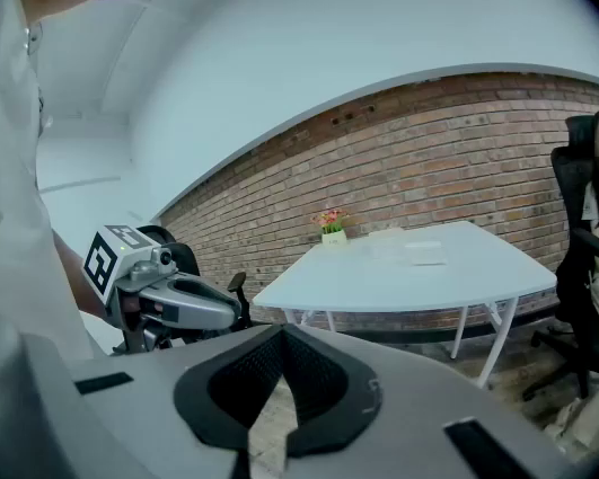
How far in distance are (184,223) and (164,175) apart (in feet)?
1.803

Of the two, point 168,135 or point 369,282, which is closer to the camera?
point 369,282

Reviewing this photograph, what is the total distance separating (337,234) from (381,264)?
1.066 ft

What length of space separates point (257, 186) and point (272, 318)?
109.9 cm

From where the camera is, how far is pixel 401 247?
0.529 metres

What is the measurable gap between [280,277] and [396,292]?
1.357 ft

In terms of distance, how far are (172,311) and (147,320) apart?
0.194 feet

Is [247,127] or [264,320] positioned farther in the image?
[264,320]

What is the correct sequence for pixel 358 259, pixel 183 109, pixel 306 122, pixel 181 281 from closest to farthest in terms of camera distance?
pixel 181 281 < pixel 358 259 < pixel 306 122 < pixel 183 109

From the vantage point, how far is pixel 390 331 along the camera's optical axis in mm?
987

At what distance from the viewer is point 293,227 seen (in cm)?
106.9

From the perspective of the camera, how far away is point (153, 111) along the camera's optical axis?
1.177m

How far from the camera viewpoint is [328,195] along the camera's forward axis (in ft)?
3.024

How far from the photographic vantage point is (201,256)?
1613mm

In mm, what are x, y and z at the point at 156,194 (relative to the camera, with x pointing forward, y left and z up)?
(1483, 1557, 517)

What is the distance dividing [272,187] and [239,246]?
55.9cm

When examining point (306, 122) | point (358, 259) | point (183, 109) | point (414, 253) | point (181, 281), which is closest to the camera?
point (181, 281)

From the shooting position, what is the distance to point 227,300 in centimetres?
18.3

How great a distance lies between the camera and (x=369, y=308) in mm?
341

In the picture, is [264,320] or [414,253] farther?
[264,320]

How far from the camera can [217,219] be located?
1353mm

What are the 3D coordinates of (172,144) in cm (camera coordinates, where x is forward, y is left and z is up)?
(117.5, 111.0, 86.3)

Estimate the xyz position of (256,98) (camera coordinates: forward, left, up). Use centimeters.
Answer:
(78.9, 22.4, 79.7)
